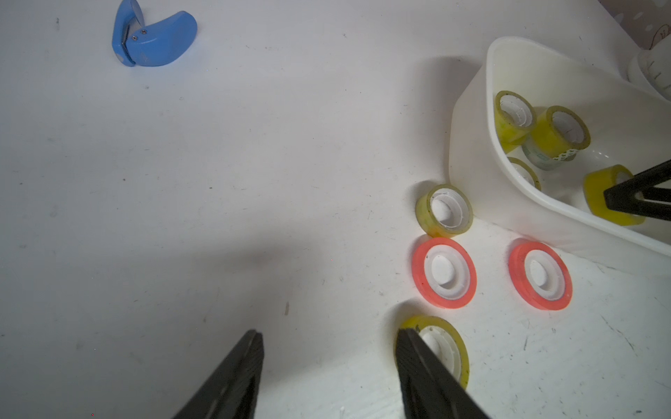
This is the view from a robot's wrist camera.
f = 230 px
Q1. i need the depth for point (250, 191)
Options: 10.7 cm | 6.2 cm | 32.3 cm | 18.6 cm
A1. 18.6 cm

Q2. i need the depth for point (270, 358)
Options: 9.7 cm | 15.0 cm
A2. 15.0 cm

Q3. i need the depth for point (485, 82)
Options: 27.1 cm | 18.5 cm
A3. 18.5 cm

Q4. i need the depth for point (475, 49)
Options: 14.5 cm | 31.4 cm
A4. 31.4 cm

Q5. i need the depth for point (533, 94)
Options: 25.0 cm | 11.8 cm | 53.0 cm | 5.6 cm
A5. 25.0 cm

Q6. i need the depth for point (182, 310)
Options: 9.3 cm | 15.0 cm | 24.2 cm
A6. 15.0 cm

